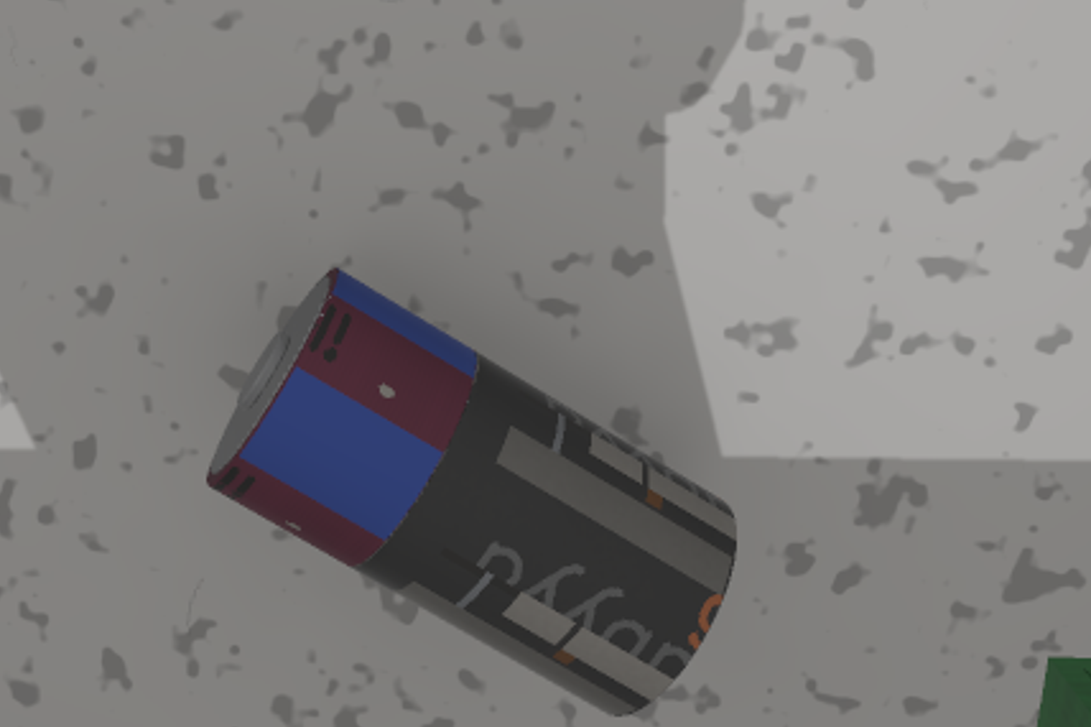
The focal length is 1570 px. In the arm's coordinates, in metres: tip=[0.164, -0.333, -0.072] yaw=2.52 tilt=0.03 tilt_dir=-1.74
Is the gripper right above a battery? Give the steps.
Battery: pixel (477, 498)
Where the gripper would land: (431, 574)
Error right in the picture ≈ 0.004 m
Error up in the picture ≈ 0.008 m
Picture right, in the arm's axes = (cos(yaw), sin(yaw)) = (cos(2.52), sin(2.52)) = (-0.813, 0.582)
Picture up, in the arm's axes = (-sin(yaw), cos(yaw)) = (-0.582, -0.813)
Move = error right × picture right + error up × picture up = 0.004 × (-0.813, 0.582) + 0.008 × (-0.582, -0.813) = (-0.008, -0.004) m
New position = tip + move = (0.164, -0.333) + (-0.008, -0.004) = (0.156, -0.337) m
Distance to move = √((-0.008)² + (-0.004)²) = 0.009 m
Lined up (within 0.02 m)? 0.009 < 0.02, so yes
